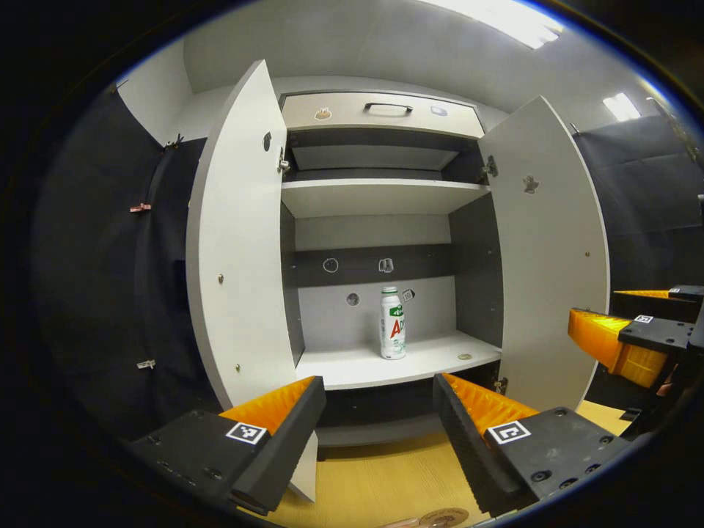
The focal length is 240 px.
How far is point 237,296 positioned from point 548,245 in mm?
479

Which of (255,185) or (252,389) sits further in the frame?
(255,185)

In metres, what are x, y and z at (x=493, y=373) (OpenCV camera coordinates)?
(0.356, 0.323, 0.460)

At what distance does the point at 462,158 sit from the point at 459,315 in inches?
22.31

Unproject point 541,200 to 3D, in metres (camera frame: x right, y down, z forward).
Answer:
(0.335, -0.134, 0.305)

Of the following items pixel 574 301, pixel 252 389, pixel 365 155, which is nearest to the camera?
pixel 252 389

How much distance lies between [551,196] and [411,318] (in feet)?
1.885

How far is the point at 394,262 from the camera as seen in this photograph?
2.370 feet

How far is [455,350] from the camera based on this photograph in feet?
1.770

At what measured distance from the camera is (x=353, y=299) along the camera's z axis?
27.96 inches

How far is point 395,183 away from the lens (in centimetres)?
46.5

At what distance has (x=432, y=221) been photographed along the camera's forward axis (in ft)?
2.388

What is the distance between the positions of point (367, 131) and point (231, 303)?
500 mm

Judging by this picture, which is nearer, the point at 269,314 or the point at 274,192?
the point at 269,314

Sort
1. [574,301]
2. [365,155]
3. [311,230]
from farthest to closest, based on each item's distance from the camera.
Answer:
[311,230] > [365,155] > [574,301]

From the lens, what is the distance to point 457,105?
0.461 metres

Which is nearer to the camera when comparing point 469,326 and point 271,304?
point 271,304

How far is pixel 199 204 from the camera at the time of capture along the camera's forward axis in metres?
0.165

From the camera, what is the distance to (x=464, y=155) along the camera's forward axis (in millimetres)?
542

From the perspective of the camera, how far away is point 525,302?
1.218 ft

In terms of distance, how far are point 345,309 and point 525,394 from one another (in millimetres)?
567

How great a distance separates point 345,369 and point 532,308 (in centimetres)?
43.9

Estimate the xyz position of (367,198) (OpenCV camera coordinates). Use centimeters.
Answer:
(3.6, -18.3, 55.3)
